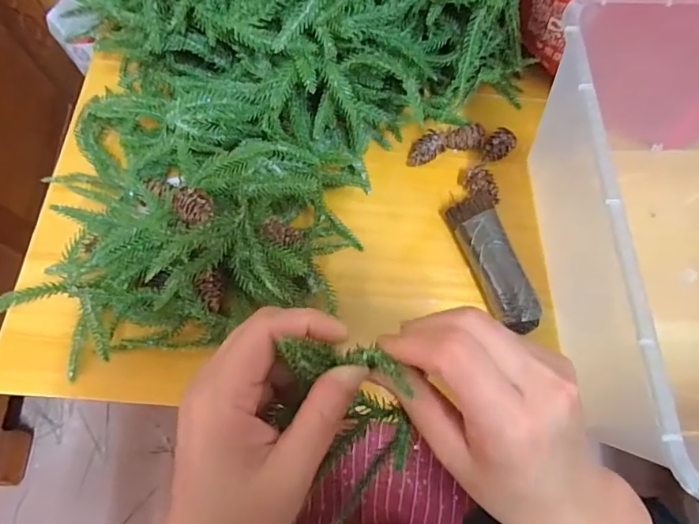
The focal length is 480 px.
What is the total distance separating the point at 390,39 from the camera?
0.353 metres

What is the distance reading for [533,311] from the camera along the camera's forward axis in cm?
34.9

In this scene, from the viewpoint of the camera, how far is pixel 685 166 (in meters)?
0.416

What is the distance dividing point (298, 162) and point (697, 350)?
0.354 metres

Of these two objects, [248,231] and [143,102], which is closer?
[248,231]

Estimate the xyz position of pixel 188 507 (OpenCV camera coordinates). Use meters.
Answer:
(-0.061, 0.093, 0.183)

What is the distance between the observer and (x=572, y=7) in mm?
299

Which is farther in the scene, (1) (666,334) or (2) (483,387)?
(1) (666,334)

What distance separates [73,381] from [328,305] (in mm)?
193

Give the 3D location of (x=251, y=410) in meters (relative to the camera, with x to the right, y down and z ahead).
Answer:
(-0.039, 0.059, 0.191)

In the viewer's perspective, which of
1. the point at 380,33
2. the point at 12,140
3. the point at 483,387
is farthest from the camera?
the point at 12,140

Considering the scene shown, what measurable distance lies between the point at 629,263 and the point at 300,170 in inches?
8.55

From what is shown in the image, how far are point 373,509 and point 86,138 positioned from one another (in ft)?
1.250

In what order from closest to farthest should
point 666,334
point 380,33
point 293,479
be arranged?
point 293,479 < point 380,33 < point 666,334

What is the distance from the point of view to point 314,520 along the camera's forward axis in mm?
369

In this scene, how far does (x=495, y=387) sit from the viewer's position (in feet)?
0.567

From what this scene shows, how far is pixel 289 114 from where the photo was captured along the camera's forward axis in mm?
355

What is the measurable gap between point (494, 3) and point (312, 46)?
0.141 meters

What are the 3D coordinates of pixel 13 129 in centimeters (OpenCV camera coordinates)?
(-49.3, -19.6, 72.2)

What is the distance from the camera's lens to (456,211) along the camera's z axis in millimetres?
381

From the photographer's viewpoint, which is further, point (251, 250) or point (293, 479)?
point (251, 250)

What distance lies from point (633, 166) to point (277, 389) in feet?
1.265

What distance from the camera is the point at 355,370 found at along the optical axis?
0.202 metres
